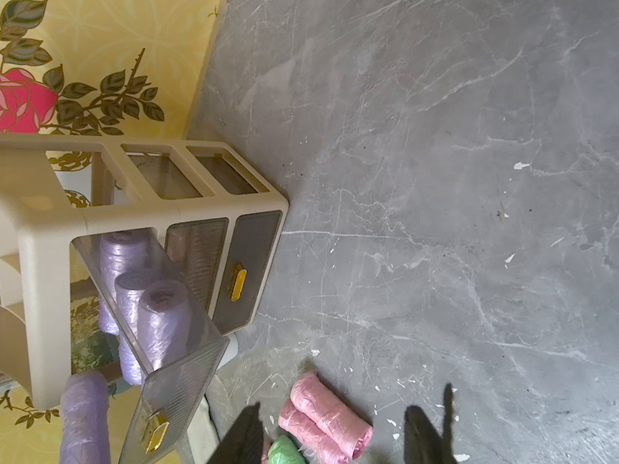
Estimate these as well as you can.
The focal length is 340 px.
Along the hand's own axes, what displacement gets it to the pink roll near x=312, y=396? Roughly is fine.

The fingertips will meet the pink roll near x=312, y=396 after a gripper-frame move of 2 cm to the left, 26 cm down and 22 cm forward.

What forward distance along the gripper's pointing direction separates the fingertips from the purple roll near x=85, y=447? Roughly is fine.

Close to 11 cm.

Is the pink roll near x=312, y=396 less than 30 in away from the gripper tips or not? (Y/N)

Y.

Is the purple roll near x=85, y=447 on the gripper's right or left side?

I'd say left.

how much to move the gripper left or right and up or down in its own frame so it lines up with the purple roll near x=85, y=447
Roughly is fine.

Go 20 cm to the left and 18 cm down.

